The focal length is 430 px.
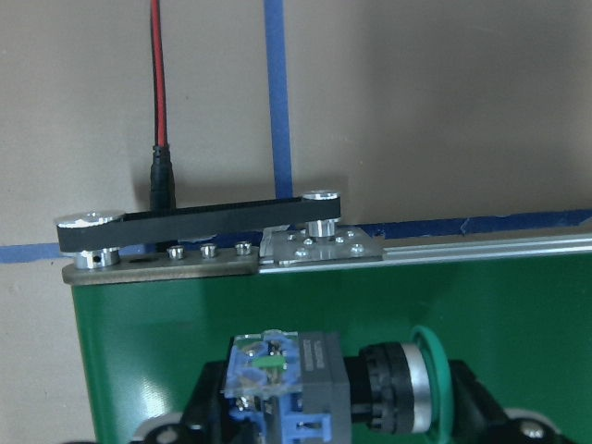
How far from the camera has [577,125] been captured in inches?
9.89

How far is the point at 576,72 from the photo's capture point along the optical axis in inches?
9.68

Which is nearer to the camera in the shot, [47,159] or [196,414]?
[196,414]

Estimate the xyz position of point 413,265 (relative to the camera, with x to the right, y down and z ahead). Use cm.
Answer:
(4.9, 1.8, 18.4)

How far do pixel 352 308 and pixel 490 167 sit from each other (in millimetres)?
131

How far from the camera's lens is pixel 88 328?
0.587 feet

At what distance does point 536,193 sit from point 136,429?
249mm

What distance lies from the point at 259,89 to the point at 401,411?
0.17 m

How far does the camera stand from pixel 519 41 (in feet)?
0.79

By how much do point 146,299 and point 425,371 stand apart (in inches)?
4.42

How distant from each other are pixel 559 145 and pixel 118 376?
26.5 cm

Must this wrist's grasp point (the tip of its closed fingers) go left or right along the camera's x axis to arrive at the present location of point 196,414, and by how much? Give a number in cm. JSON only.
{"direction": "left", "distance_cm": 4.0}

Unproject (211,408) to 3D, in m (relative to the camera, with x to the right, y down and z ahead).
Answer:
(-0.025, 0.053, 0.124)

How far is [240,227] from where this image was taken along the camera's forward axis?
0.19 meters

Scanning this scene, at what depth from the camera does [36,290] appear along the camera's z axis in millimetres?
246

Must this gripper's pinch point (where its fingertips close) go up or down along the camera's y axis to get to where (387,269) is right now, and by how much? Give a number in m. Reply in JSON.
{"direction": "up", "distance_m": 0.038}

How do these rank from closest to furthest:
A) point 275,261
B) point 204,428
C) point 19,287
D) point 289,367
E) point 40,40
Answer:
1. point 204,428
2. point 289,367
3. point 275,261
4. point 40,40
5. point 19,287

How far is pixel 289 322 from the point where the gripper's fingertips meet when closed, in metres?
0.03

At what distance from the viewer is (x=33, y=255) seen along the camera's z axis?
9.53 inches

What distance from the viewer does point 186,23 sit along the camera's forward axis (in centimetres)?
22.6

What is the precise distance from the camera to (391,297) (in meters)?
0.19

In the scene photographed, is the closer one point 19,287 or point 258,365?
point 258,365

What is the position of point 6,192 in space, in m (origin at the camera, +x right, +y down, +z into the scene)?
(-0.161, -0.017, 0.235)

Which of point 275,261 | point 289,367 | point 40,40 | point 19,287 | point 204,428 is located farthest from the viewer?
point 19,287

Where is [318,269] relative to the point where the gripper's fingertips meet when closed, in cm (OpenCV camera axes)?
(-0.4, -3.8, 2.1)

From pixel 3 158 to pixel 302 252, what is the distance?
0.17m

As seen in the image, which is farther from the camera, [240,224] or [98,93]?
[98,93]
